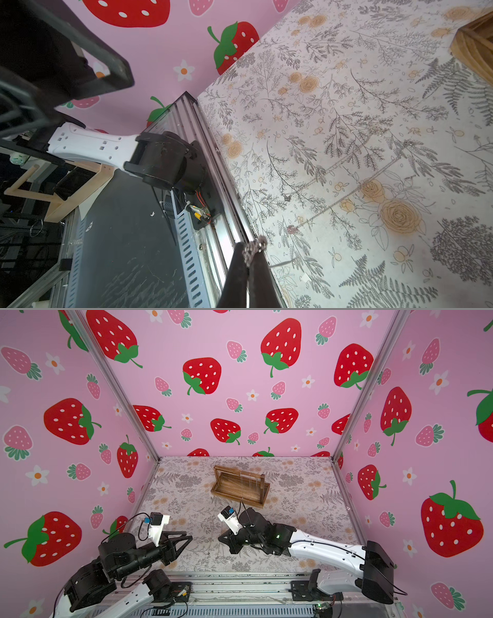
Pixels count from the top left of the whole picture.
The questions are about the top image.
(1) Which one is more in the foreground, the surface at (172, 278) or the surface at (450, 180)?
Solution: The surface at (450, 180).
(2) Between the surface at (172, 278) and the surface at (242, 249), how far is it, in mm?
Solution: 337 mm.
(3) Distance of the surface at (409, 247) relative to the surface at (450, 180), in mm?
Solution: 92 mm.
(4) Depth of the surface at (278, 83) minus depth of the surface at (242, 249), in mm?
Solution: 328 mm.
